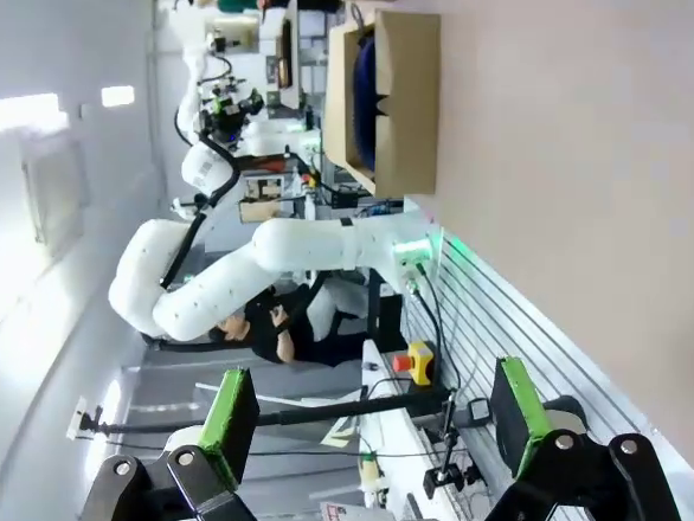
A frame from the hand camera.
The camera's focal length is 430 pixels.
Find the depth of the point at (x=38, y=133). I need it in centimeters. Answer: 234.3 centimeters
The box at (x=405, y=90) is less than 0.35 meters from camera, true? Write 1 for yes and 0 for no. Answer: 0
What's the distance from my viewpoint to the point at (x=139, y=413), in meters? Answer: 3.528 meters
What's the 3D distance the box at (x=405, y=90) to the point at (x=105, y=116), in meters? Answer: 4.109 meters
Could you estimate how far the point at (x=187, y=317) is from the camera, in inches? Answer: 33.4 inches
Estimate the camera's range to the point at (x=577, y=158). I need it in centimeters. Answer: 29.5 centimeters
